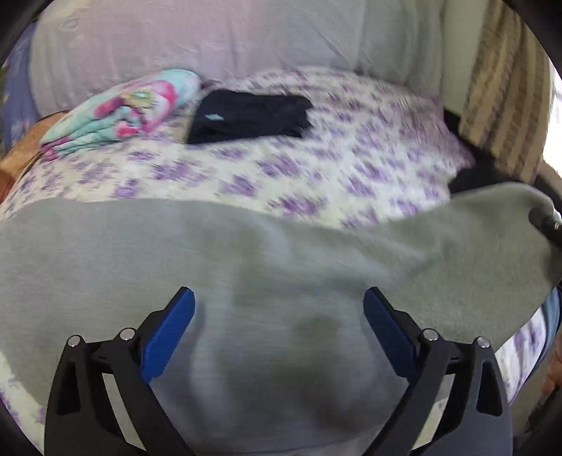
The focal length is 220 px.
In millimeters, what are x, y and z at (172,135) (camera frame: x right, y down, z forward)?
(-221, -201, 385)

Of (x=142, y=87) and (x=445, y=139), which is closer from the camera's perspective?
(x=142, y=87)

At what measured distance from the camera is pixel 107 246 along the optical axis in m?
0.142

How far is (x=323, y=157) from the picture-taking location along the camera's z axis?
0.346 metres

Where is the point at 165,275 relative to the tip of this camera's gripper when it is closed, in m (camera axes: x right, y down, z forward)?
(-0.080, -0.003, 0.007)

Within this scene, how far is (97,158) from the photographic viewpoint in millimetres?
300

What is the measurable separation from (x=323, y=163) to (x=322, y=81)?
0.492 metres

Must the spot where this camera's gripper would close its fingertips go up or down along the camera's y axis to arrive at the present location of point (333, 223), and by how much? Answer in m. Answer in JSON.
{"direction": "up", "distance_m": 0.043}

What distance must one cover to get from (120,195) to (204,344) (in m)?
0.231

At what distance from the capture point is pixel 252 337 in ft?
0.385

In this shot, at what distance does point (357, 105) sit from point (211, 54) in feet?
1.798

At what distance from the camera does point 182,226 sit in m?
0.169

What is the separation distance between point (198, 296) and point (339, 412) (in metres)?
0.116

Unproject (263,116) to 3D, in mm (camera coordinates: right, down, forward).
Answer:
(-28, -234, 396)

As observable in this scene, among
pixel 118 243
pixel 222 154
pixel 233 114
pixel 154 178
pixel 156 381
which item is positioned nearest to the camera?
pixel 156 381

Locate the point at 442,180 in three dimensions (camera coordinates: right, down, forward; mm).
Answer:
(367, -112, 369)

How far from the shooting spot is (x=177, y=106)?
51.1cm

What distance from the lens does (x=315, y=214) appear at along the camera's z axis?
0.235 m

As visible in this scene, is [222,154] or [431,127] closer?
[222,154]

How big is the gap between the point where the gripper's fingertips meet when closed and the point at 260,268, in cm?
2.1

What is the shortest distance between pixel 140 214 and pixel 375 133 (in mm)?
612

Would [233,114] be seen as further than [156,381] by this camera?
Yes

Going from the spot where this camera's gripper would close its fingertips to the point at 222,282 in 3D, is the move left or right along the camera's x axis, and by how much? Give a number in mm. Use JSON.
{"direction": "left", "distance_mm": 37}

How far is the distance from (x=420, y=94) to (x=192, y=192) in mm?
979

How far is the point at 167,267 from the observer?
0.462 ft

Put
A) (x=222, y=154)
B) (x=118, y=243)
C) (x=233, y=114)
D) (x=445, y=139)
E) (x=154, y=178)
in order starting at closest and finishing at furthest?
(x=118, y=243)
(x=154, y=178)
(x=222, y=154)
(x=233, y=114)
(x=445, y=139)

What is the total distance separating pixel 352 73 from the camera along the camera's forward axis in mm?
625
